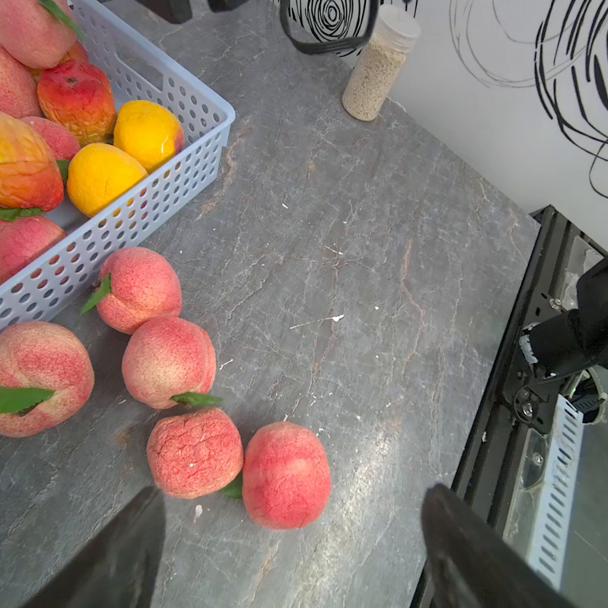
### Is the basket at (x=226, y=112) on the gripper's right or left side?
Left

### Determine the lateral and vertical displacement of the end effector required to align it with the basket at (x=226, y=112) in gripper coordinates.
Left: 67 mm and up: 96 mm

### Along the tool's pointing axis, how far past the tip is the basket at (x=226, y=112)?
330 mm

